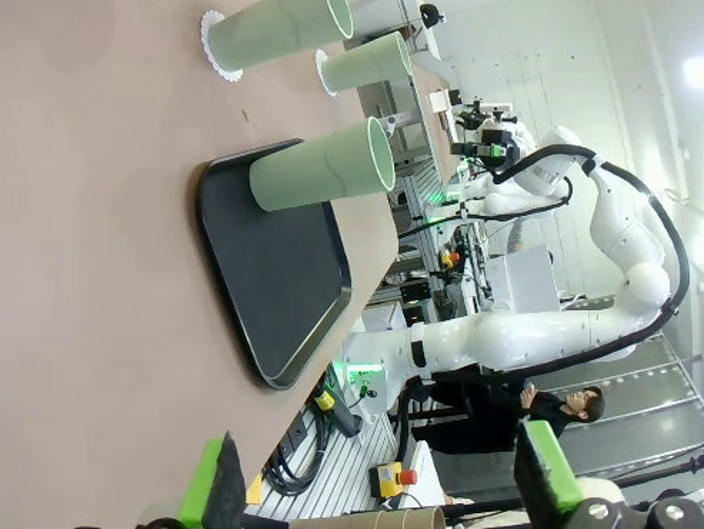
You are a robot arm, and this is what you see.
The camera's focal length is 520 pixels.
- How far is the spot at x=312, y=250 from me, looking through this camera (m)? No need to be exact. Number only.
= 0.74
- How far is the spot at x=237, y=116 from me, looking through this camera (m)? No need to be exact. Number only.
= 0.61
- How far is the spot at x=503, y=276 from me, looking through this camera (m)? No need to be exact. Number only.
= 2.63
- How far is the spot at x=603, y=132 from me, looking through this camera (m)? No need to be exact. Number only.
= 4.69
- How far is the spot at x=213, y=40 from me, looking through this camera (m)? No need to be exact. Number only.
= 0.56
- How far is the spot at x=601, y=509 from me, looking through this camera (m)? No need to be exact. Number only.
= 0.08
